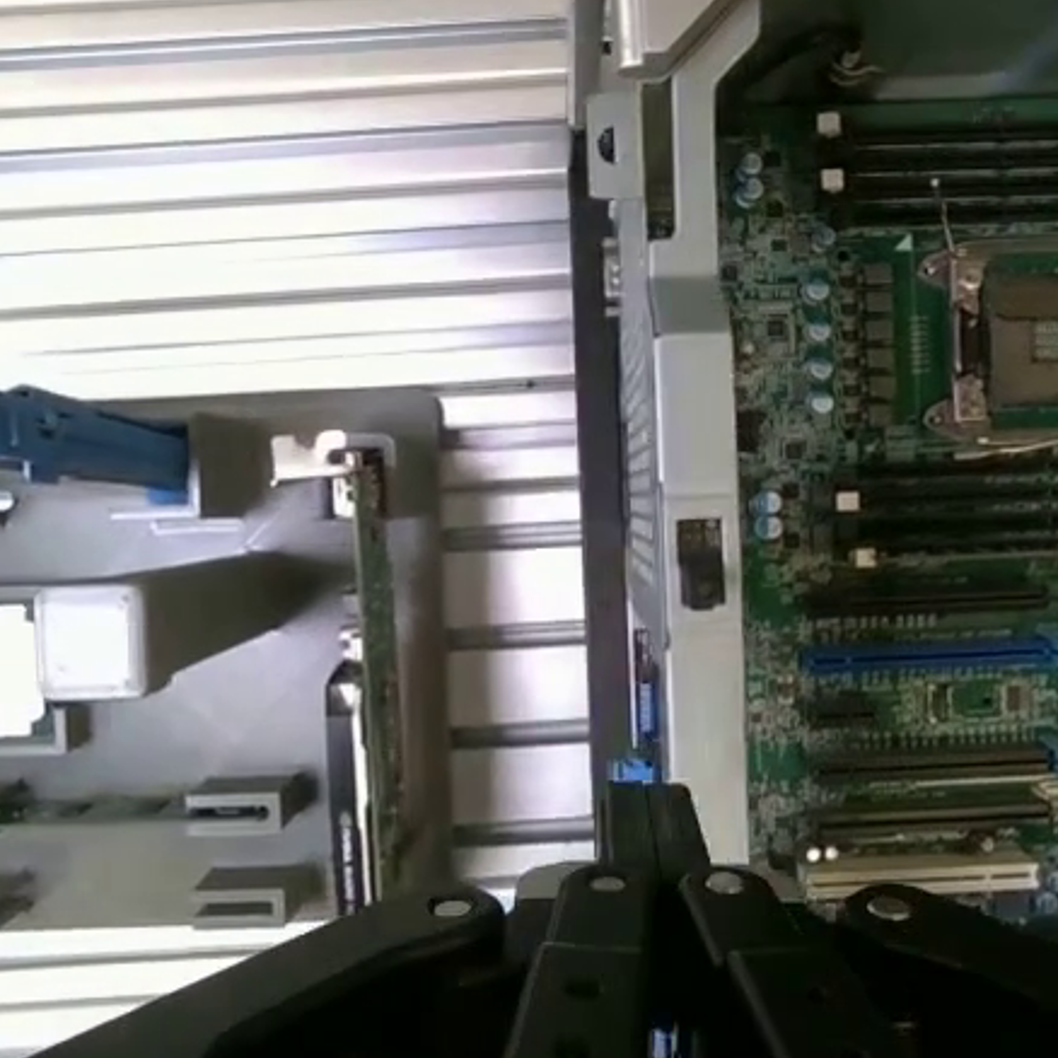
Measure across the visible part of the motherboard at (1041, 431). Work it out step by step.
Real size ≈ 30.4 cm
Edges: (1031, 99), (1056, 910)
Apparent size = √((1056 − 1031)² + (910 − 99)²) = 811 px
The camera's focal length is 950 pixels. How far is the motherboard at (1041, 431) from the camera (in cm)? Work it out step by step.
Depth = focal length × real size / apparent size = 950 × 30.4 / 811 = 35.6 cm
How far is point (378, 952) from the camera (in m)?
0.092
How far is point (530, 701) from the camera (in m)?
0.377
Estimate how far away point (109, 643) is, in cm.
23.2
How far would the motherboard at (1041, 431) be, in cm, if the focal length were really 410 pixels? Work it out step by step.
Depth = focal length × real size / apparent size = 410 × 30.4 / 811 = 15.4 cm
